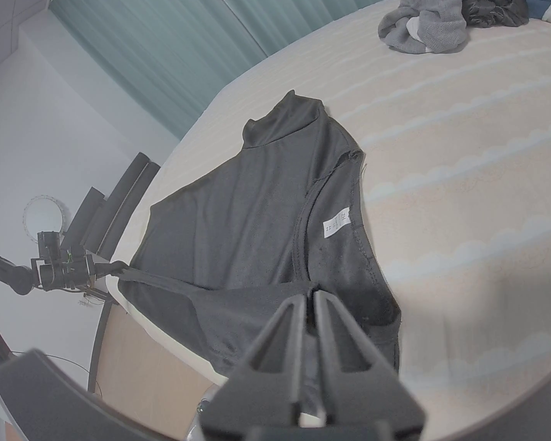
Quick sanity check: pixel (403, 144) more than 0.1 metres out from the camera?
yes
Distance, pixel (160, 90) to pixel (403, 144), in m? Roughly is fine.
2.53 metres
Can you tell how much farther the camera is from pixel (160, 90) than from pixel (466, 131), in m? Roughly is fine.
1.66 metres
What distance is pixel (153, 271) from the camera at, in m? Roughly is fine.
0.37 metres
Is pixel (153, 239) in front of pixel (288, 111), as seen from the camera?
no
